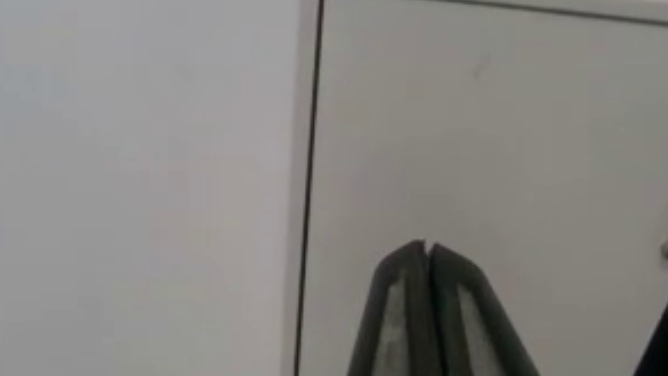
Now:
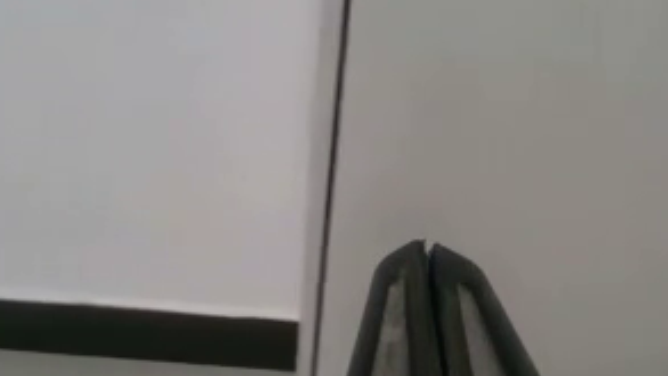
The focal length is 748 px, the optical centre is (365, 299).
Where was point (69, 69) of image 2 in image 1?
[101, 267]
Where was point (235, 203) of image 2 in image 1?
[233, 356]
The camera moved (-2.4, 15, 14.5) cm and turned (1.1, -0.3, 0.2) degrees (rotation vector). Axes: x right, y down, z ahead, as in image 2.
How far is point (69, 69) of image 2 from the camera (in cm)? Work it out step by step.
Match in image 1: (101, 267)
Lens distortion: small
With the camera's turn undone = (101, 267) rotated by (-1.1, 0.3, -0.2) degrees = (105, 282)
Shift in y = 282 − 69 = 213 px
Pixels from centre = 282 − 299 = -17 px
Depth = (focal length × move down − pixels from centre × move ahead) ÷ shift = (748 × 15 − (-17) × 14.5) ÷ 213 = (11220 − (-246.5)) ÷ 213 = 11466.5 ÷ 213 = 53.8 cm
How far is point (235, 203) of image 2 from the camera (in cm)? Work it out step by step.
Match in image 1: (233, 356)
Lens distortion: small
With the camera's turn undone = (233, 356) rotated by (-1.1, 0.3, -0.2) degrees = (237, 371)
Shift in y = 371 − 203 = 168 px
Pixels from centre = 371 − 299 = 72 px
Depth = (focal length × move down − pixels from centre × move ahead) ÷ shift = (748 × 15 − 72 × 14.5) ÷ 168 = (11220 − 1044) ÷ 168 = 10176 ÷ 168 = 60.6 cm
